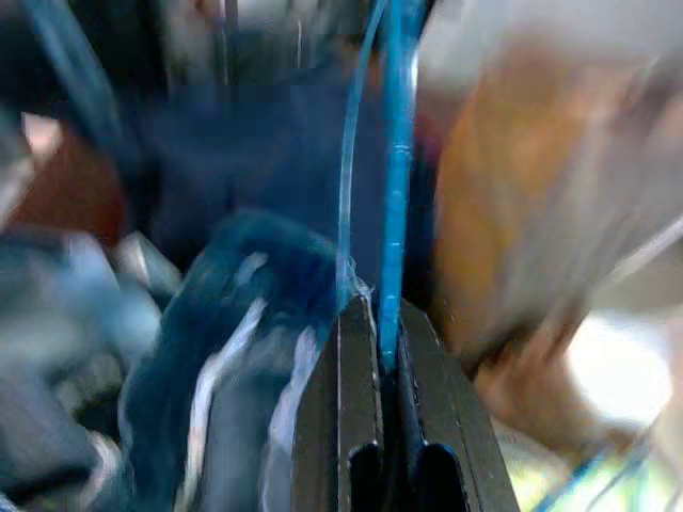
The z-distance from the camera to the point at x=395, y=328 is 8 cm.
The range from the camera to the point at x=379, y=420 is 7 cm.
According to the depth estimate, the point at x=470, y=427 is 7 cm from the camera.
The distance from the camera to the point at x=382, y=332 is 8 cm.
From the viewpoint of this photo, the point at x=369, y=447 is 6 cm away.
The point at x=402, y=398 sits 8 cm from the camera.
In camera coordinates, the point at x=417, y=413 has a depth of 7 cm.
